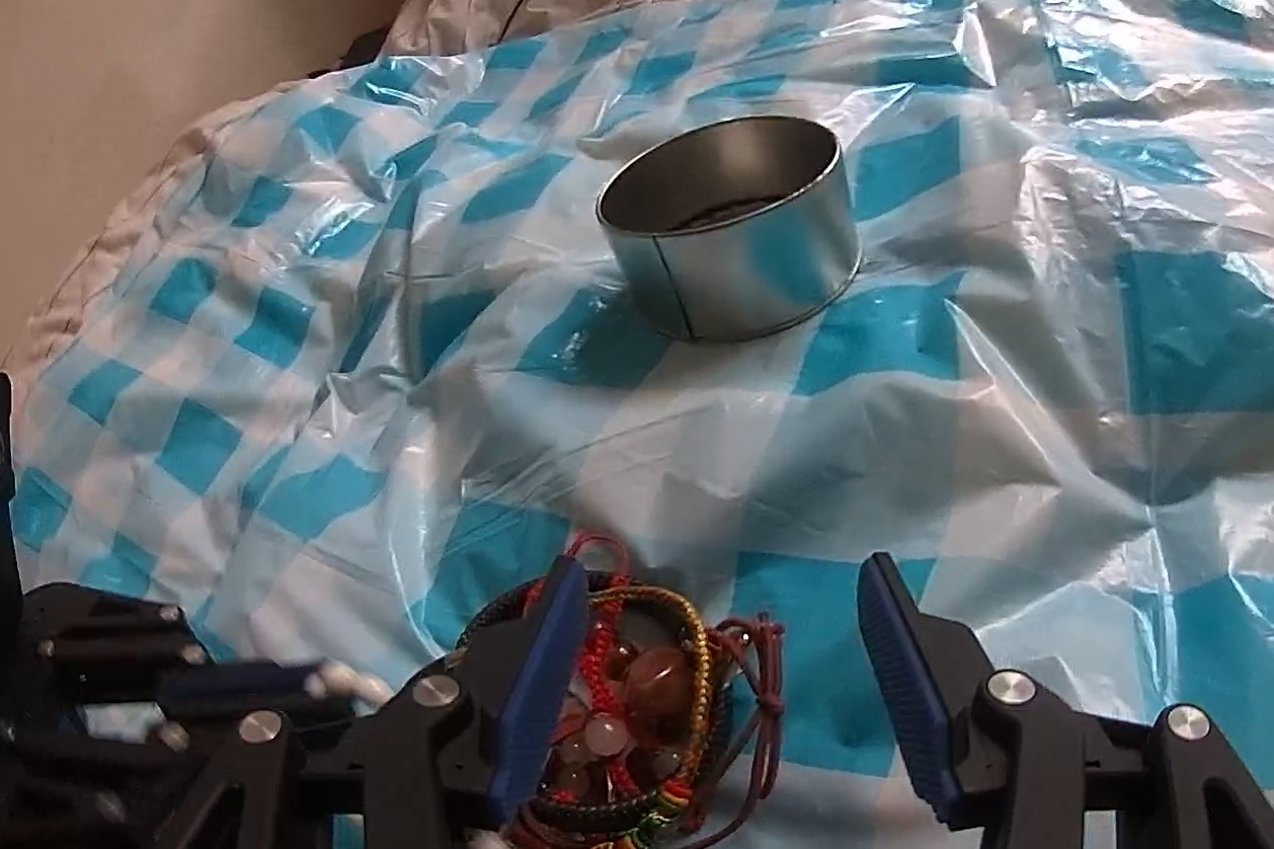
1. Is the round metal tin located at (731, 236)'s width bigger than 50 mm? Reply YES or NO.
YES
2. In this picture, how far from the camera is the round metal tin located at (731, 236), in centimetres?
~20.2 cm
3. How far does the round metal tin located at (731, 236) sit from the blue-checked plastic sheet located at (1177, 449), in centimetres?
~15.4 cm
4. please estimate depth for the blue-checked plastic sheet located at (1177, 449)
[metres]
~0.140 m
